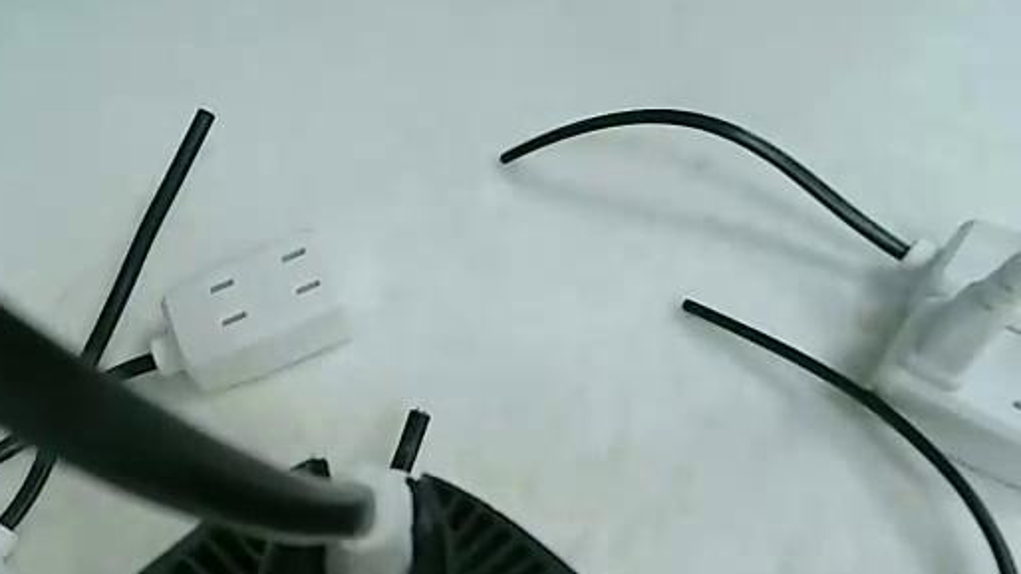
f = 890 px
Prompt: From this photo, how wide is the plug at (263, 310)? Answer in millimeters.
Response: 35 mm

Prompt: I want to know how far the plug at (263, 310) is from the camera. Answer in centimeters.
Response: 25.4 cm

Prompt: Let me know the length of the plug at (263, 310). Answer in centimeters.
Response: 5.4 cm

